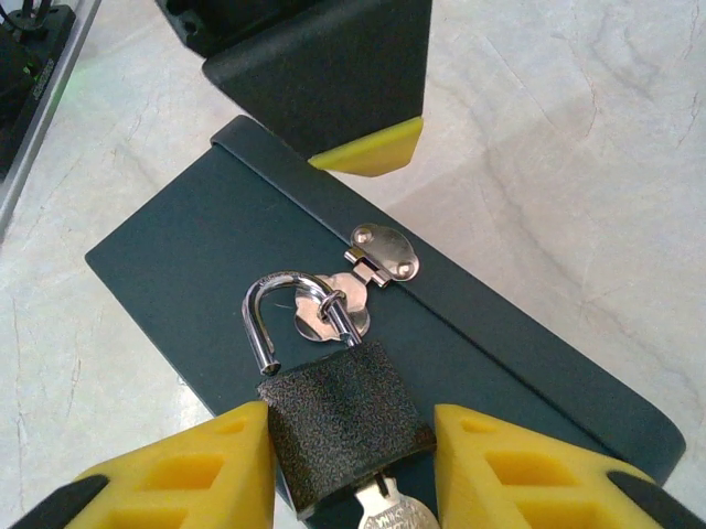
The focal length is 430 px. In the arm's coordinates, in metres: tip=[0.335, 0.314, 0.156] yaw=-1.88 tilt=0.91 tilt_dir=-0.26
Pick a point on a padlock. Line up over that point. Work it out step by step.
Padlock: at (342, 424)
Going straight down, the gripper lands at: (354, 429)
Offset right in the picture: about -0.002 m
Offset up in the picture: about 0.000 m
Picture right, in the arm's axes = (cos(yaw), sin(yaw)) = (cos(-1.88), sin(-1.88)) = (-0.304, -0.953)
Picture up, in the arm's axes = (-sin(yaw), cos(yaw)) = (0.953, -0.304)
Move = offset right * picture right + offset up * picture up = -0.002 * (-0.304, -0.953) + 0.000 * (0.953, -0.304) = (0.001, 0.002) m
Goal = tip + move = (0.335, 0.314) + (0.001, 0.002) = (0.336, 0.316) m
Length of the move = sqrt(0.001^2 + 0.002^2) = 0.002 m
Lined up already (within 0.02 m)? 0.002 < 0.02, so yes
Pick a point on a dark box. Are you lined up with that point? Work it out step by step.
Dark box: at (199, 254)
Going straight down, the gripper lands at: (354, 429)
Offset right in the picture: about -0.052 m
Offset up in the picture: about 0.057 m
Picture right, in the arm's axes = (cos(yaw), sin(yaw)) = (cos(-1.88), sin(-1.88)) = (-0.304, -0.953)
Picture up, in the arm's axes = (-sin(yaw), cos(yaw)) = (0.953, -0.304)
Move = offset right * picture right + offset up * picture up = -0.052 * (-0.304, -0.953) + 0.057 * (0.953, -0.304) = (0.070, 0.032) m
Goal = tip + move = (0.335, 0.314) + (0.070, 0.032) = (0.405, 0.346) m
Length of the move = sqrt(0.070^2 + 0.032^2) = 0.077 m
Lined up (within 0.02 m)? 0.077 >= 0.02, so no
